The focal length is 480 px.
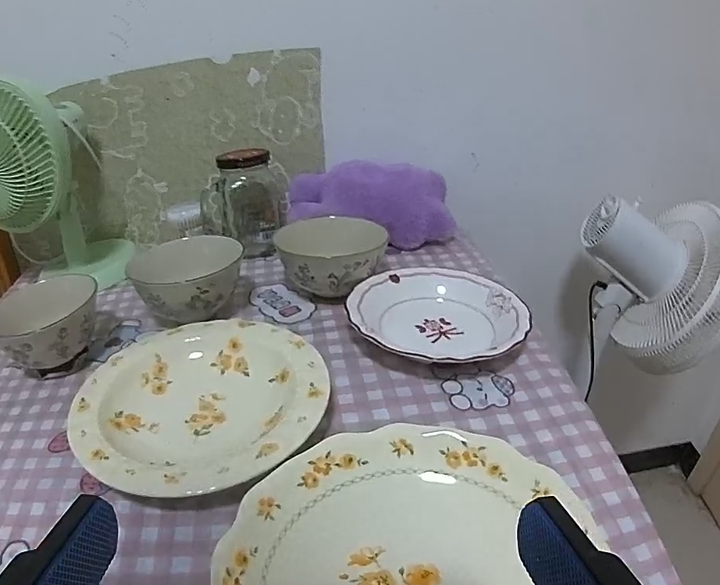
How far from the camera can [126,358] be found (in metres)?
0.386

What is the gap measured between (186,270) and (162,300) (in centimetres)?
8.8

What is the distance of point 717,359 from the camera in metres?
1.002

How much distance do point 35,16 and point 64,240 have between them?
0.380 metres

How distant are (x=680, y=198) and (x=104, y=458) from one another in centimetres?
100.1

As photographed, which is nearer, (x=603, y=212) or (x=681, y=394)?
(x=603, y=212)

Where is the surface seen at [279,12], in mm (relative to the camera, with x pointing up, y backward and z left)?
(406, -602, 103)

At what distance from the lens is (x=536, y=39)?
648 mm

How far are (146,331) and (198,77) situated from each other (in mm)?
388

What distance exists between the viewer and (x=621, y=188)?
770mm

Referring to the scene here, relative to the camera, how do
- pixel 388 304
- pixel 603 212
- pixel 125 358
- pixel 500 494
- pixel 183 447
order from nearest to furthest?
pixel 500 494 < pixel 183 447 < pixel 125 358 < pixel 388 304 < pixel 603 212

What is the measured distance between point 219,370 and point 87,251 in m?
0.378

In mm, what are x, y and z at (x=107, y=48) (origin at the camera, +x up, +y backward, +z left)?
(383, -585, 362)

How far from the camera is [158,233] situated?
0.728 meters

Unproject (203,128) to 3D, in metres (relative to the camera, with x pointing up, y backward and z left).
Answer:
(0.252, -0.666, 0.227)

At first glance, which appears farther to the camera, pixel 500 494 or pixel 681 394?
pixel 681 394

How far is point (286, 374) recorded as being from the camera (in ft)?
1.231

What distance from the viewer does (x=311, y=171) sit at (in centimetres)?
71.6

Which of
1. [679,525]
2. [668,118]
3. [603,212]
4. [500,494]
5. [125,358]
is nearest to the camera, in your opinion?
[500,494]

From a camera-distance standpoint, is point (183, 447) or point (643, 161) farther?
point (643, 161)

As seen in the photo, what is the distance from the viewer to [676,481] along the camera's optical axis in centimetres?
112.6

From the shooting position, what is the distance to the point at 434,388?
15.69 inches

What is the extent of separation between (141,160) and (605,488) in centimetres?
72.5
